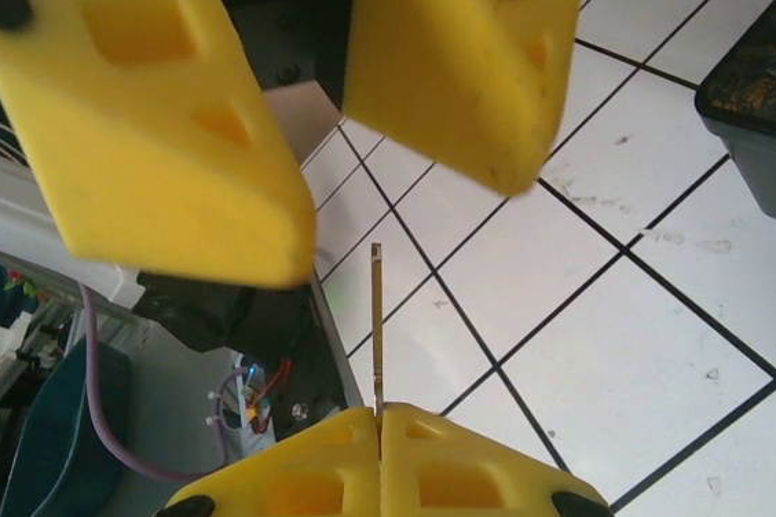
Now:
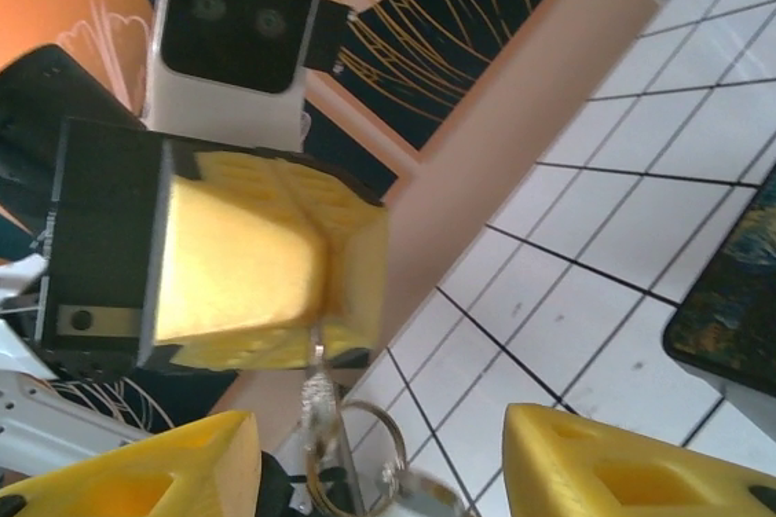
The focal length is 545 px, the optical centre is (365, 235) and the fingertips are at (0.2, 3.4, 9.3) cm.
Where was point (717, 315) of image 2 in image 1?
[770, 69]
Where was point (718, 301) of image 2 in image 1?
[774, 54]
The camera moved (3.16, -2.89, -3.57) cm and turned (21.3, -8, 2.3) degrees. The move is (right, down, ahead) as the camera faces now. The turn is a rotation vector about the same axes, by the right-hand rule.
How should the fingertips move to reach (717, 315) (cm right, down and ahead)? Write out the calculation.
Match in image 1: (770, 69)
Lens distortion: small
Without the rotation = (770, 69) rotated by (-21.3, 8, -2.3) degrees = (873, 251)
Shift in x = 873 - 717 = 156 px
Pixels from centre = 873 - 365 = 508 px
Depth = (focal length * move right - pixels from centre * move ahead) / shift = (545 * 3.16 - 508 * (-3.57)) / 156 = (1722.2 - (-1813.56)) / 156 = 3535.76 / 156 = 22.7 cm
Right of the camera ≈ 14.9 cm
Down from the camera ≈ 3.4 cm
Offset = (right, down, depth) - fingertips = (14.9, 3.4, 22.7) - (0.2, 3.4, 9.3) = (14.7, 0.0, 13.4) cm
Between the fingers? no
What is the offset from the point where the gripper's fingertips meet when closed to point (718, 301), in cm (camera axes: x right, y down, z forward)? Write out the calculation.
Match in image 1: (774, 54)
Lens distortion: small
Without the rotation = (774, 54) rotated by (-21.3, 8, -2.3) degrees = (872, 236)
Shift in x = 872 - 718 = 154 px
Pixels from centre = 872 - 365 = 507 px
Depth = (focal length * move right - pixels from centre * move ahead) / shift = (545 * 3.16 - 507 * (-3.57)) / 154 = (1722.2 - (-1809.99)) / 154 = 3532.19 / 154 = 22.9 cm
Right of the camera ≈ 15.0 cm
Down from the camera ≈ 2.8 cm
Offset = (right, down, depth) - fingertips = (15.0, 2.8, 22.9) - (0.2, 3.4, 9.3) = (14.8, -0.6, 13.6) cm
Between the fingers? no
